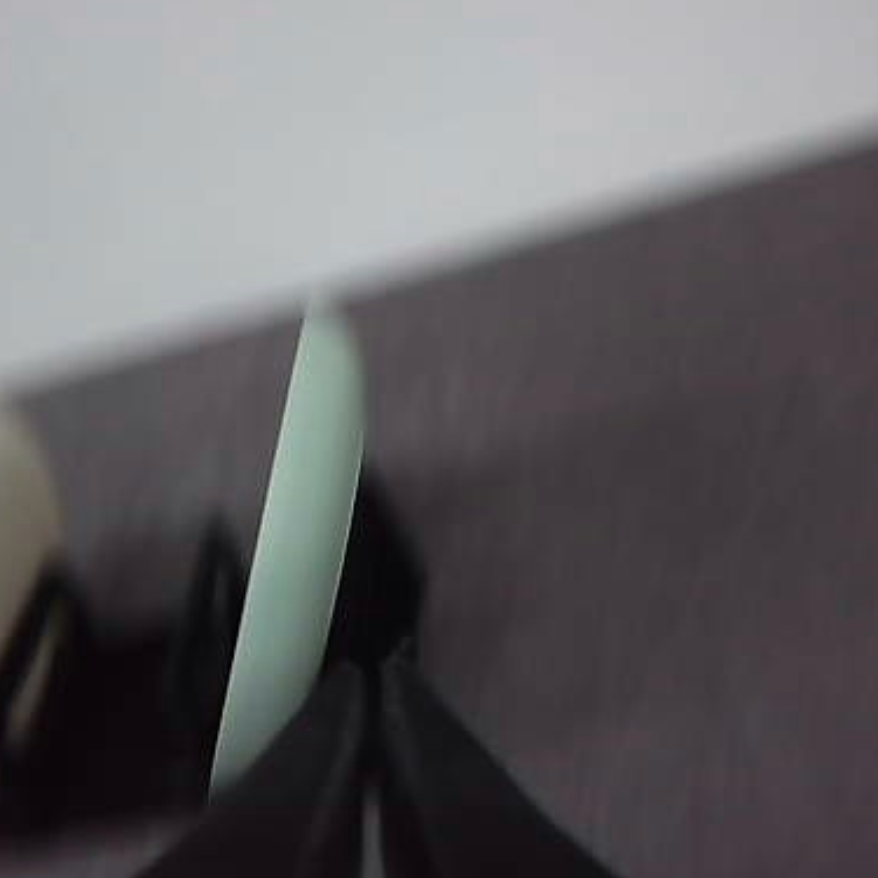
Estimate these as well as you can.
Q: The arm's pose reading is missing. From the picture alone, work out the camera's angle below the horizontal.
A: about 34°
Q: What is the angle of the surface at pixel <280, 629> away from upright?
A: about 3°
